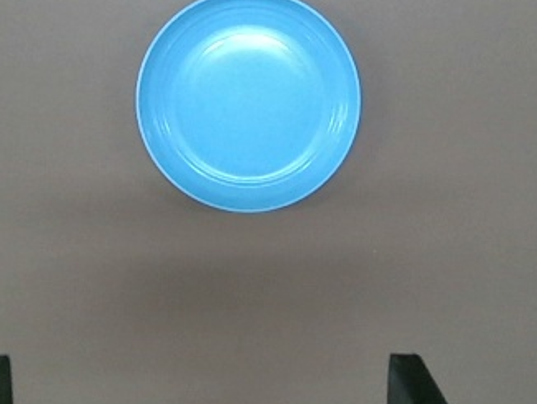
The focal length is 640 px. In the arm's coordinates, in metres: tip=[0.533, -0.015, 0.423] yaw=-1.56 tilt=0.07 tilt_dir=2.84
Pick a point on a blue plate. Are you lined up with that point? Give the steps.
Blue plate: pixel (249, 99)
Going straight down, the gripper lands at: (241, 122)
Gap right in the image: about 0.008 m
Gap up in the image: about 0.021 m
Image right, in the arm's axes = (cos(yaw), sin(yaw)) = (cos(-1.56), sin(-1.56)) = (0.011, -1.000)
Image up, in the arm's axes = (-sin(yaw), cos(yaw)) = (1.000, 0.011)
Move = gap right * image right + gap up * image up = 0.008 * (0.011, -1.000) + 0.021 * (1.000, 0.011) = (0.021, -0.008) m
Goal = tip + move = (0.533, -0.015) + (0.021, -0.008) = (0.554, -0.023) m
Length of the move = sqrt(0.021^2 + (-0.008)^2) = 0.022 m
Lined up (within 0.02 m)? 0.022 >= 0.02, so no
